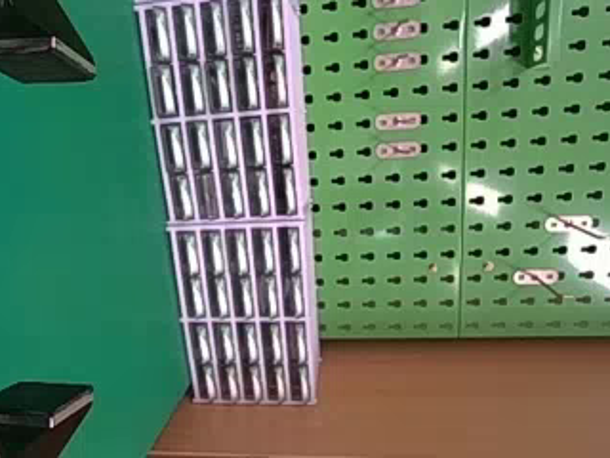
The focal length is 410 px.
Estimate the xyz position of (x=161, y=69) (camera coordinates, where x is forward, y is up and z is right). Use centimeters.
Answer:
(60.3, 23.6, -21.3)

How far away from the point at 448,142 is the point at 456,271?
245 mm

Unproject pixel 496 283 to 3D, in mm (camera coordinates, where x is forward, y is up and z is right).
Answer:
(790, -103, 364)

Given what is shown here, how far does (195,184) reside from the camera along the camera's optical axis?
64.3 centimetres

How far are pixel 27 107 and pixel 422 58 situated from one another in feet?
2.018

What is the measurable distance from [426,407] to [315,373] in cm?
19.4

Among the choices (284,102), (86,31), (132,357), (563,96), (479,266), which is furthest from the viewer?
(479,266)

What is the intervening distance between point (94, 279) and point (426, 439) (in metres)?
0.524

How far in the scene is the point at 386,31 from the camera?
704 mm

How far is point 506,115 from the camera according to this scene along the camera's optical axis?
74.1cm

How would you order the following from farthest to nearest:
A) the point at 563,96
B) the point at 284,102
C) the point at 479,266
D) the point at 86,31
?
1. the point at 479,266
2. the point at 563,96
3. the point at 284,102
4. the point at 86,31

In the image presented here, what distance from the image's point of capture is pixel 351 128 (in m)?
0.749

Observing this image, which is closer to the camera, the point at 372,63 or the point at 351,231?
the point at 372,63

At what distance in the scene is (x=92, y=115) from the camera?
48.8cm

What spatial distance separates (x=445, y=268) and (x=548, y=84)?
0.359 m

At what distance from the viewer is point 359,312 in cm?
83.6

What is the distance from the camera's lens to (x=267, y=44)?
585mm

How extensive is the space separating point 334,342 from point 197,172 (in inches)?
19.19

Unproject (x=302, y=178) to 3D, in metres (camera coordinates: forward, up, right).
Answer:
(0.656, 0.080, -0.005)

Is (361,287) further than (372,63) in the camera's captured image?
Yes

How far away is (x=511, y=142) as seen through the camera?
0.744 m

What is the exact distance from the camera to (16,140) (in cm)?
37.1

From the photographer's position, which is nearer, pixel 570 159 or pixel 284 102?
pixel 284 102
